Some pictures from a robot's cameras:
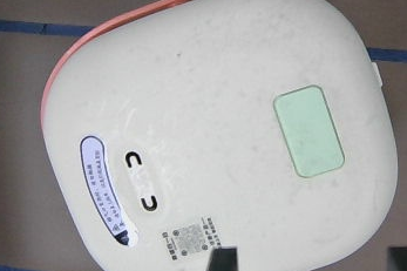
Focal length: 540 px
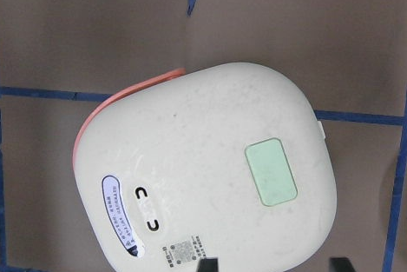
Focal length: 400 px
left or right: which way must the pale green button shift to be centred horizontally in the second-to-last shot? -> left
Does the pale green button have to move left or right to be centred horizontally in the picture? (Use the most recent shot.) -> left
